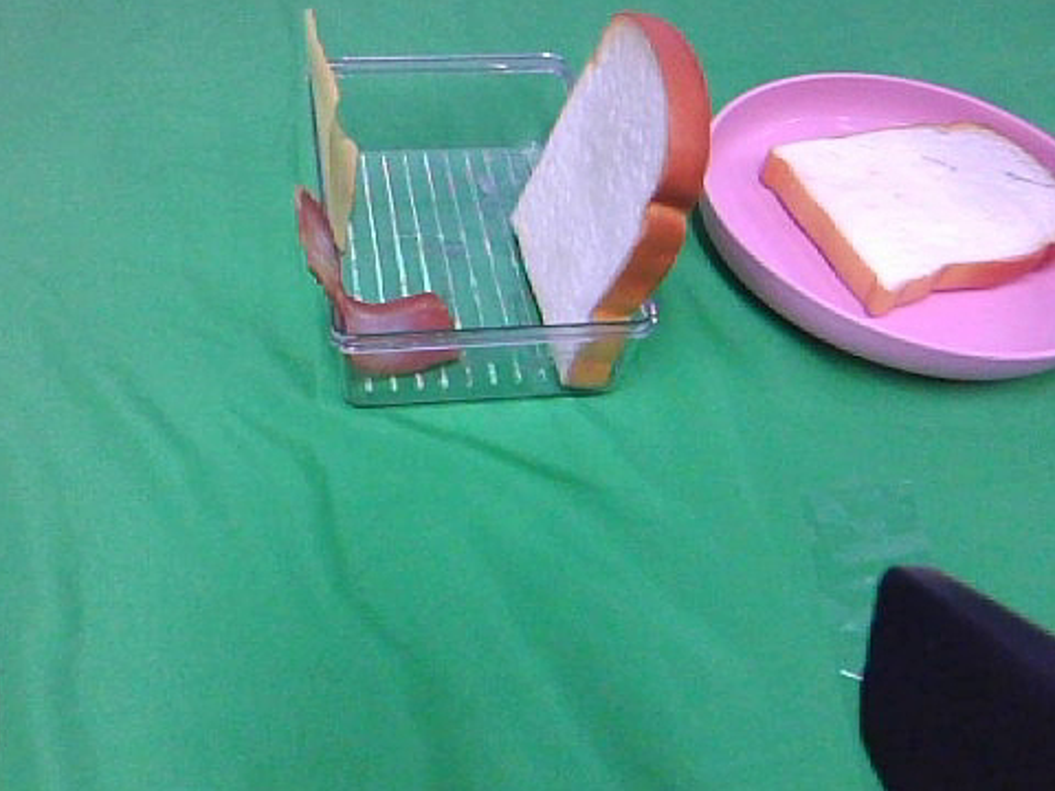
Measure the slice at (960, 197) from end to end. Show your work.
Physical span ≈ 12.9 cm
Opposite edges: (810, 235), (1053, 174)
Span in the image = √((1053 - 810)² + (235 - 174)²) = 251 px
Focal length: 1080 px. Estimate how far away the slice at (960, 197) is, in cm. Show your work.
Depth = focal length × physical span / span in the image = 1080 × 12.9 / 251 = 55.5 cm
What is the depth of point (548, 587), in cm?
41.1
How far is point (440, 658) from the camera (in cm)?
39.0
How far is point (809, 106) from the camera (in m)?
0.59
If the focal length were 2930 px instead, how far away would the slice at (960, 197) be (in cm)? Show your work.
Depth = focal length × physical span / span in the image = 2930 × 12.9 / 251 = 150.6 cm
